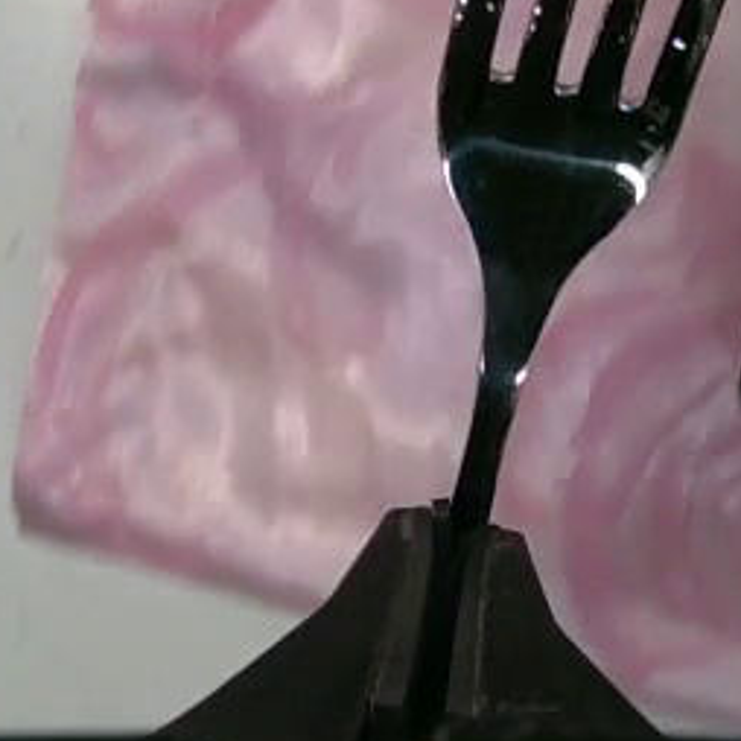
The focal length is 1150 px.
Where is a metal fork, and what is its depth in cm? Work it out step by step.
Location: (549, 161)
Edge pixels: (448, 49), (678, 133)
Apparent size = √((678 − 448)² + (133 − 49)²) = 245 px
Physical size ≈ 3.0 cm
Distance = focal length × physical size / apparent size = 1150 × 3.0 / 245 = 14.1 cm
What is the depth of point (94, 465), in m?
0.276
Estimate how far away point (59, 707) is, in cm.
31.8
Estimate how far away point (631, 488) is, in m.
0.269
